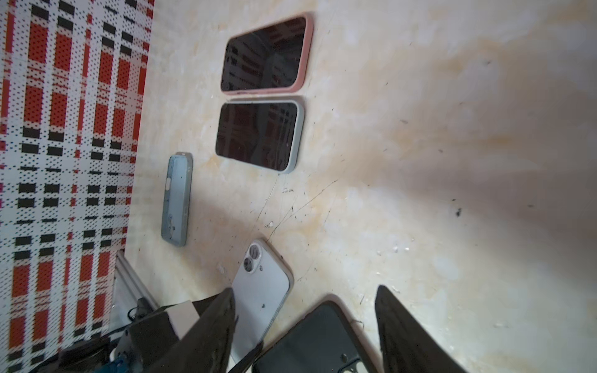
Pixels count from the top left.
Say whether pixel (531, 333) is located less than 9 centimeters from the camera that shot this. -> No
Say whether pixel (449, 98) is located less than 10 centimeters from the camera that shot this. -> No
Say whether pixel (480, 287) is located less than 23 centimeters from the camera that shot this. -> Yes
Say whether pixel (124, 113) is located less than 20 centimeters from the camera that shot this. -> No
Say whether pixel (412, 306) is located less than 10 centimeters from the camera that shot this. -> No
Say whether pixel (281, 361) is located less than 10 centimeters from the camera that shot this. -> No
